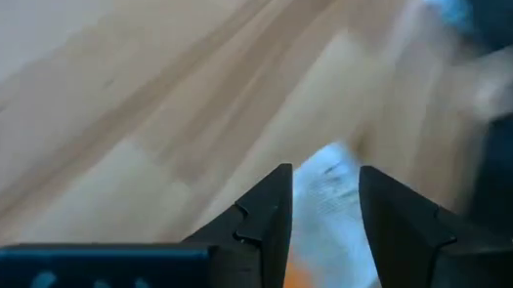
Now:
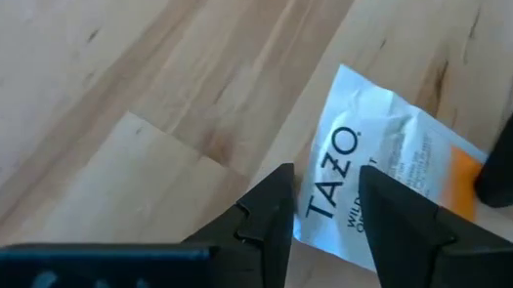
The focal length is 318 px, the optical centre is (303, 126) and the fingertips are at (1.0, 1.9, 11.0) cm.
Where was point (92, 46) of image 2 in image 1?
[106, 91]
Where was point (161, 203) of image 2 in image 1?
[138, 212]
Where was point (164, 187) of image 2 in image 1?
[143, 200]
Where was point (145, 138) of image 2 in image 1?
[134, 159]
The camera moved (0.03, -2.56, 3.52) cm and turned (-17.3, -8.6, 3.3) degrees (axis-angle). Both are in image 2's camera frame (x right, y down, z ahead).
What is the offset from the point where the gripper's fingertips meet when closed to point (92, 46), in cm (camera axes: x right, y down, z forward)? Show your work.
In image 1: (106, 91)
Lens distortion: small
With the camera's turn undone = (106, 91) rotated by (17.3, 8.6, -3.3) degrees = (151, 5)
Parallax in x = 151 − 92 = 59 px
Pixels from centre = 151 − 303 = -152 px
Depth = (focal length × move right − pixels from centre × move ahead) ÷ parallax = (318 × 0.03 − (-152) × 3.52) ÷ 59 = (9.54 − (-535.04)) ÷ 59 = 544.58 ÷ 59 = 9.2 cm
Right of the camera = (x − centre x) × depth ÷ focal length = (92 − 303) × 9.2 ÷ 318 = -6.1 cm
Down from the camera = (y − centre y) × depth ÷ focal length = (46 − 126) × 9.2 ÷ 318 = -2.3 cm
From the fingertips = (right, down, depth) − fingertips = (-6.1, -2.3, 9.2) − (1.0, 1.9, 11.0) = (-7.1, -4.2, -1.8) cm
Between the fingers? no
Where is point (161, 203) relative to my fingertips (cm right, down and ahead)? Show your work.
In image 1: (138, 212)
Lens distortion: small
With the camera's turn undone = (138, 212) rotated by (17.3, 8.6, -3.3) degrees = (201, 119)
Parallax in y = 119 − 203 = -84 px
Pixels from centre = 119 − 126 = -7 px
Depth = (focal length × move down − pixels from centre × move ahead) ÷ parallax = (318 × (-2.56) − (-7) × 3.52) ÷ (-84) = (-814.08 − (-24.64)) ÷ (-84) = -789.44 ÷ (-84) = 9.4 cm
Right of the camera = (x − centre x) × depth ÷ focal length = (161 − 303) × 9.4 ÷ 318 = -4.2 cm
Down from the camera = (y − centre y) × depth ÷ focal length = (203 − 126) × 9.4 ÷ 318 = 2.3 cm
From the fingertips = (right, down, depth) − fingertips = (-4.2, 2.3, 9.4) − (1.0, 1.9, 11.0) = (-5.2, 0.4, -1.6) cm
Between the fingers? no
